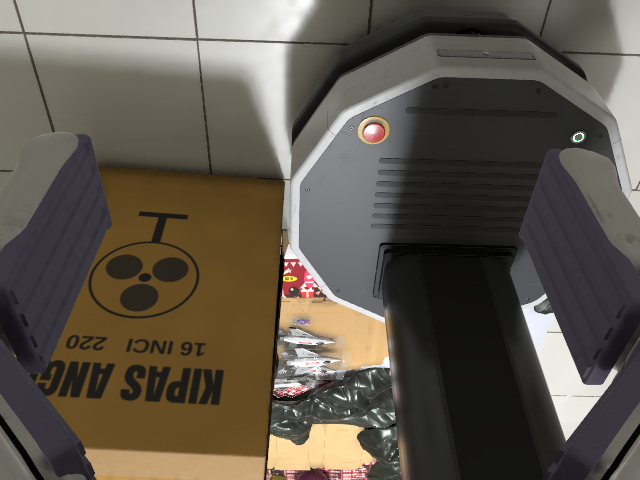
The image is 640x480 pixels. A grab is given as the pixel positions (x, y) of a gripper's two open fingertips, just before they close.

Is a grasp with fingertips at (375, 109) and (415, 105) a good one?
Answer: No

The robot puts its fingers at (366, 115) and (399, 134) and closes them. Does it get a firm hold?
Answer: No

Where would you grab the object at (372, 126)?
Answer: [[353, 134], [392, 129]]

